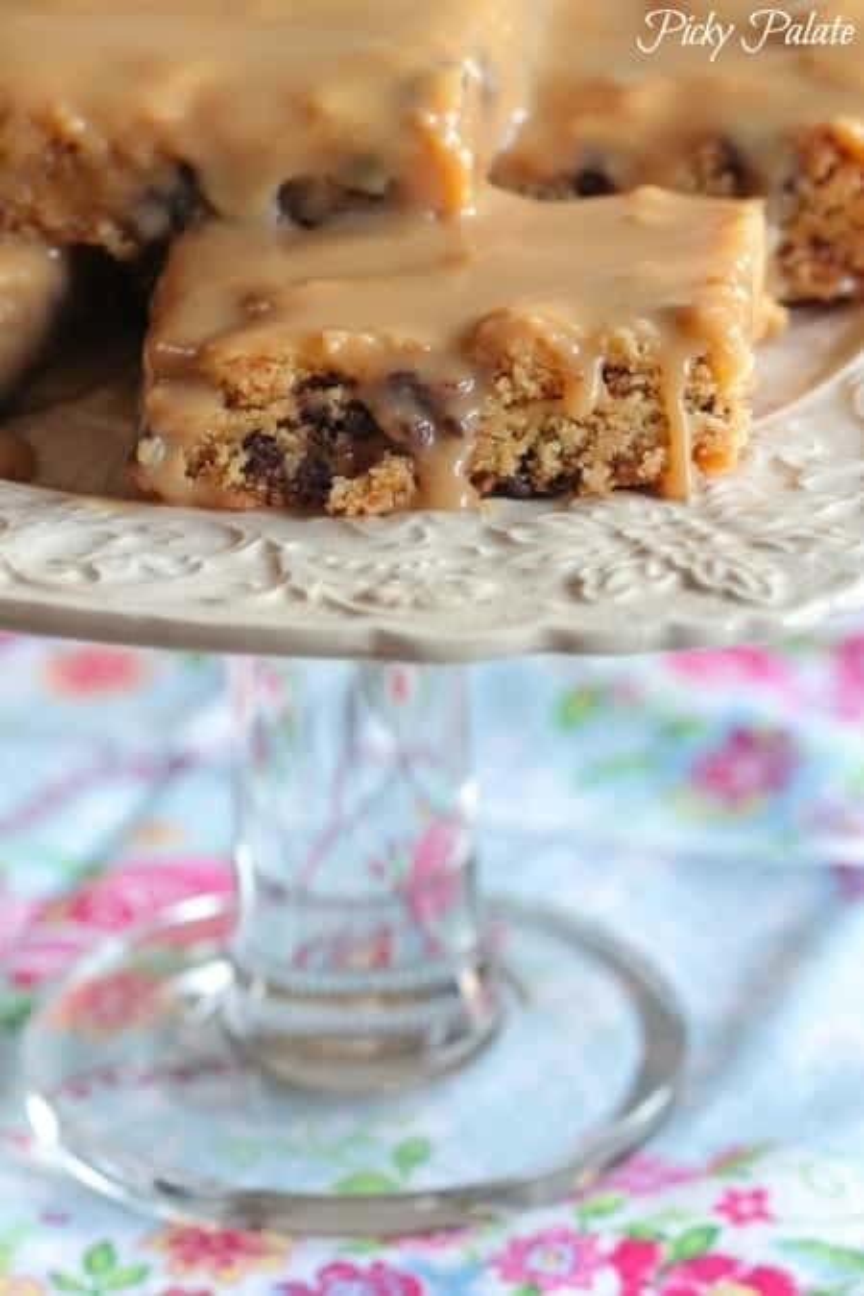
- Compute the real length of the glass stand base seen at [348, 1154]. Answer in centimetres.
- Approx. 9 cm.
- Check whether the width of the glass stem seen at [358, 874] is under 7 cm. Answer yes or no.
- Yes.
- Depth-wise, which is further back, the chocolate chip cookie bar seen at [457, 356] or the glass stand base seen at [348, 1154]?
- The glass stand base.
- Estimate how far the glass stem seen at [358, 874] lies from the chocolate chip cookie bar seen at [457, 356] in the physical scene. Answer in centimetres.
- Approx. 11 cm.
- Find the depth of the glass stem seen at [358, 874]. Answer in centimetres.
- Approx. 46 cm.
